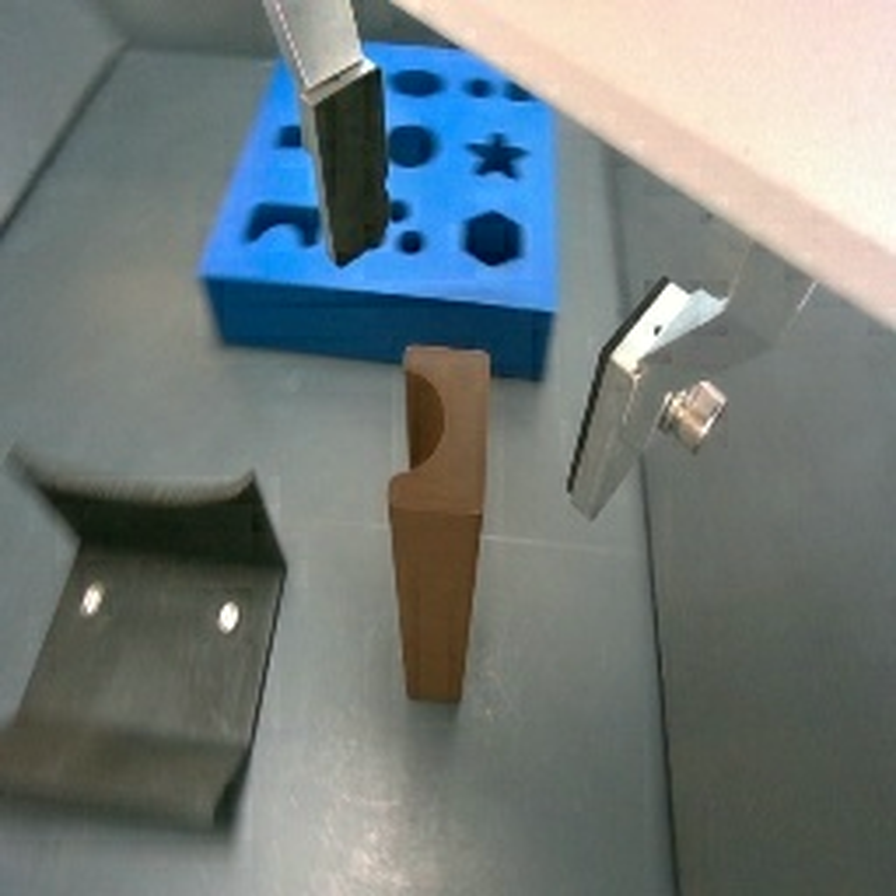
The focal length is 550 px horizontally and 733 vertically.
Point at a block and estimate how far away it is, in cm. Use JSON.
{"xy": [467, 253], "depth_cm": 35.4}
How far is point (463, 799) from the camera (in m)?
0.263
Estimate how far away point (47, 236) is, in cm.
43.3
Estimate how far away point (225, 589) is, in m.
0.301
